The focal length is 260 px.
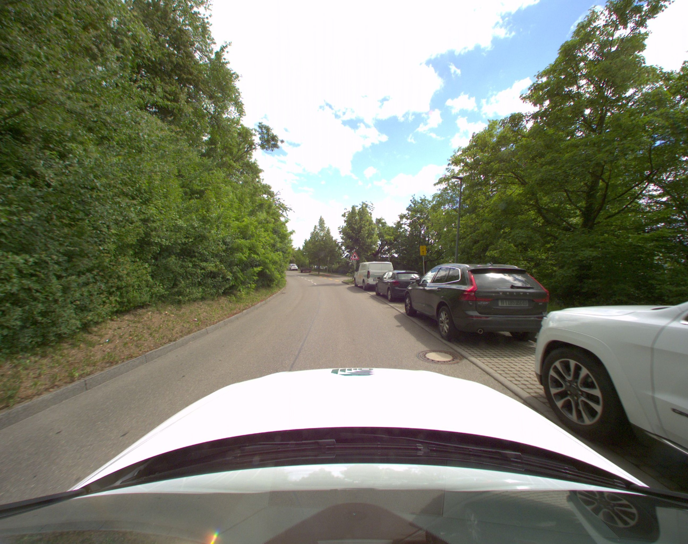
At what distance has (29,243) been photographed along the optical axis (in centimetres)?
346

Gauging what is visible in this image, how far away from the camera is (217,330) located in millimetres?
6801

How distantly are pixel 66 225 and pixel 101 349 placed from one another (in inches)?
78.5

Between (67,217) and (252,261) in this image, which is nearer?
(67,217)

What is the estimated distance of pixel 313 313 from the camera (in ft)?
29.9

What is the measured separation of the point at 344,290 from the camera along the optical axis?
18.4 m

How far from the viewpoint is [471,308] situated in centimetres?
452

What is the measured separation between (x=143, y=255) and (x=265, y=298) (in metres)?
7.02

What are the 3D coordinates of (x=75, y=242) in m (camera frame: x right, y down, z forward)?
(-4.28, -0.43, 4.03)

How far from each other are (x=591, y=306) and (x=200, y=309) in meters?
8.29

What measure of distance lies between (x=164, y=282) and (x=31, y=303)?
3.00 m

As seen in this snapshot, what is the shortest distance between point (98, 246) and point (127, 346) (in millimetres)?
1948

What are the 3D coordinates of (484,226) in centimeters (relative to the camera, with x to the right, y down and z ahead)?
(506, -163, 964)

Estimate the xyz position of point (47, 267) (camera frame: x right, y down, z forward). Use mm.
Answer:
(-4317, -47, 3684)

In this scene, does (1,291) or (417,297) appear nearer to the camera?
(1,291)

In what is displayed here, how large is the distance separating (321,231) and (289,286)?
21.8m

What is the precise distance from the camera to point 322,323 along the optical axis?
24.4ft

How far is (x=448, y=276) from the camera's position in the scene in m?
5.69

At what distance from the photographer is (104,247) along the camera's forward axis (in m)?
4.92

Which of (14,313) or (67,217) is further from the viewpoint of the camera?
(67,217)

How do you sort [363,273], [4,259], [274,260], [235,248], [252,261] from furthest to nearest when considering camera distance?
1. [363,273]
2. [274,260]
3. [252,261]
4. [235,248]
5. [4,259]

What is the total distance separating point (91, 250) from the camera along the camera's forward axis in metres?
4.35

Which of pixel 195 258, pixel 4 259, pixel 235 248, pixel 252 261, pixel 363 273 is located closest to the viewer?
pixel 4 259
